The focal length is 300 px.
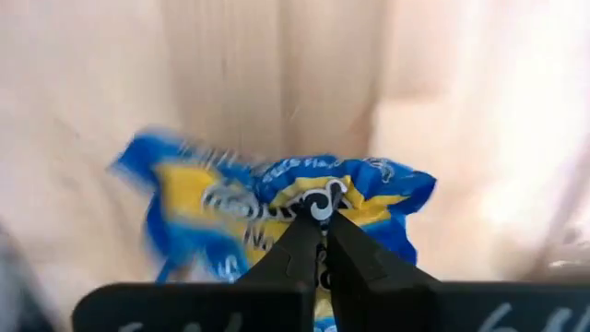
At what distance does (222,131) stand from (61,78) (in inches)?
2.53

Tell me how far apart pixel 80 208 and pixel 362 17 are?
155 millimetres

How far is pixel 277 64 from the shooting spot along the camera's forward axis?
124mm

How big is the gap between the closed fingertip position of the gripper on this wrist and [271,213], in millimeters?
18

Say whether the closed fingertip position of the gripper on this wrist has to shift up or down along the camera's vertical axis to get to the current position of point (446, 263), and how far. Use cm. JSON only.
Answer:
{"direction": "down", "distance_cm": 4.5}

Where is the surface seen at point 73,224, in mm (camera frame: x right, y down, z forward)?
(-108, 28, 146)

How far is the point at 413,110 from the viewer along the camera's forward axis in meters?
0.142

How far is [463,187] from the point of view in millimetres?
170

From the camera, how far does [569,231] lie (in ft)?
0.660

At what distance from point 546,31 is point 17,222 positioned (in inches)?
10.25

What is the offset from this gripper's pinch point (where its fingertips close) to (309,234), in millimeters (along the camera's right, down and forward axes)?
(-6, 0, -27)

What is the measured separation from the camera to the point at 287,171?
10.3cm

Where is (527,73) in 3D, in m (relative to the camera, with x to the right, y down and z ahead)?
(0.112, -0.045, 0.141)

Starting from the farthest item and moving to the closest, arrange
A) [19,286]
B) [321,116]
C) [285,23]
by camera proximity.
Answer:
[19,286]
[321,116]
[285,23]

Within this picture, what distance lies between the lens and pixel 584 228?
201mm

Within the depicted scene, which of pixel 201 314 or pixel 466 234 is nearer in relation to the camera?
pixel 201 314

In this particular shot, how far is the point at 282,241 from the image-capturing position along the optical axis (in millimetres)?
77

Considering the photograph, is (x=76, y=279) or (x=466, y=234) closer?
(x=76, y=279)

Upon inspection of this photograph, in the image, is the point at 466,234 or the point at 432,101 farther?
the point at 466,234

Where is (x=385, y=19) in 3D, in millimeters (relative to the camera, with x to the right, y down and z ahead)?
(38, -61, 121)

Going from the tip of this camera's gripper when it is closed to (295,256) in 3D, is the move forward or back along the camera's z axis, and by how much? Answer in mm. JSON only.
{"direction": "back", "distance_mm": 41}

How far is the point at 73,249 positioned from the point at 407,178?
0.545 feet

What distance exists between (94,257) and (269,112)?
4.83 inches

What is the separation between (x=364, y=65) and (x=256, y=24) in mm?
48

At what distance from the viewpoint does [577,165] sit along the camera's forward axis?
17.4 cm

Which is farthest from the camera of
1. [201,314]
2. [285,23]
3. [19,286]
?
[19,286]

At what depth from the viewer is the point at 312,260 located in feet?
0.222
